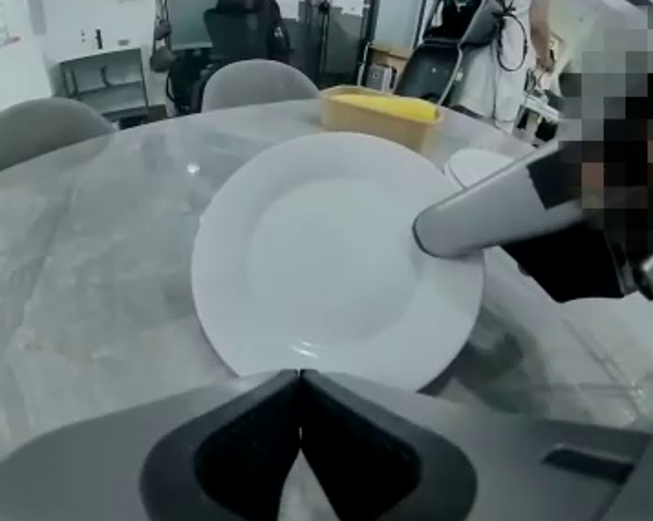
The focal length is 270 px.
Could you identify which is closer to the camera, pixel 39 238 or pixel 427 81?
pixel 39 238

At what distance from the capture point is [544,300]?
19.3 cm

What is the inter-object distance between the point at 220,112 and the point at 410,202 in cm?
37.2

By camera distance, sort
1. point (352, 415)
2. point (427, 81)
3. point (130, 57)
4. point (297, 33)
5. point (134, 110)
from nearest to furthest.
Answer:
point (352, 415) → point (427, 81) → point (130, 57) → point (134, 110) → point (297, 33)

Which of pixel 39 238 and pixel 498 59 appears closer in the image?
pixel 39 238

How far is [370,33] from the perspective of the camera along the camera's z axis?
3.061m

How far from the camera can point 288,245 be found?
151 millimetres

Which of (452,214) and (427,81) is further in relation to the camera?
(427,81)

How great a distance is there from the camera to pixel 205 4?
191.8 centimetres

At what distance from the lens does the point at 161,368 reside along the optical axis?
120mm

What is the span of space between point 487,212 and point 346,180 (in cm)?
7.9

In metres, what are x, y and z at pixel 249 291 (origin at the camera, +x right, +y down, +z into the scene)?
(-0.040, 0.017, 0.143)

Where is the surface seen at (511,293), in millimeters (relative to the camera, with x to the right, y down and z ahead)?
(141, 27, 194)

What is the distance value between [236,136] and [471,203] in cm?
30.2

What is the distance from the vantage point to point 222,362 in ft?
0.420

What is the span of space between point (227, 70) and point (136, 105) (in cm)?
257.4

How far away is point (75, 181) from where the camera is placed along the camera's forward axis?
21.1 cm

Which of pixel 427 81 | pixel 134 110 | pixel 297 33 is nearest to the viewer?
pixel 427 81

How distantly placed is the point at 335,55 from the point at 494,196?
13.287ft

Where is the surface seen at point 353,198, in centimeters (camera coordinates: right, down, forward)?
(1.6, -3.6, 15.6)

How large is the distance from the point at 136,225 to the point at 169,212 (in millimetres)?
28

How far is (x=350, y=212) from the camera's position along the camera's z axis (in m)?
0.155

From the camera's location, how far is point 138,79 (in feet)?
6.266
